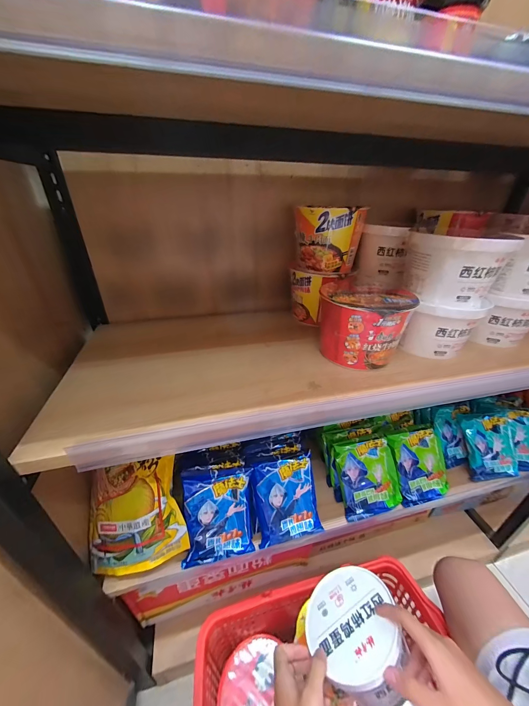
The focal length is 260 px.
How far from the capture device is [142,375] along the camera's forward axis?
1.361ft

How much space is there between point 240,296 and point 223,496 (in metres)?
0.411

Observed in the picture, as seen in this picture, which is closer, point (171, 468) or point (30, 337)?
point (30, 337)

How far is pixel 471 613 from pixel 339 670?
322 mm

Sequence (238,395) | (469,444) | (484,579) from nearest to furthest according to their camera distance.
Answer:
(238,395) → (484,579) → (469,444)

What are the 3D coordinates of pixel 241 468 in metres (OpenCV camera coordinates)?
(-0.042, 0.217, 0.496)

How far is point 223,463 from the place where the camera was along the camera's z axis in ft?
1.632

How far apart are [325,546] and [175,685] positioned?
18.78 inches

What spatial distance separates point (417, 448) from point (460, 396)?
0.235 m

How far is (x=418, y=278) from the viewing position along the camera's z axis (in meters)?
0.422

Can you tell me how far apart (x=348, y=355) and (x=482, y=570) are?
21.59 inches

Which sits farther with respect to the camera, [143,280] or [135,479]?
[143,280]

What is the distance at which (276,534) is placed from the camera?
47.6 centimetres

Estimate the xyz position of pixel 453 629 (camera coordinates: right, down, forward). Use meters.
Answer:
(0.355, 0.518, 0.494)

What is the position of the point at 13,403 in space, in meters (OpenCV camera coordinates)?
(-0.323, 0.065, 0.340)

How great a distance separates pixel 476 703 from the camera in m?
0.284

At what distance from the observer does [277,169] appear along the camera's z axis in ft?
1.645

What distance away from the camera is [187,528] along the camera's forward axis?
472mm

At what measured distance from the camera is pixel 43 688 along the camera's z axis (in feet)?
1.063

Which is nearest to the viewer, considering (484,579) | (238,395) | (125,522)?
(238,395)

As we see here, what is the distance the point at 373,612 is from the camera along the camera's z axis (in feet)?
1.311

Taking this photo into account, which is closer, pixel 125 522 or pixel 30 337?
pixel 30 337

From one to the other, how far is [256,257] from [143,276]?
0.240m
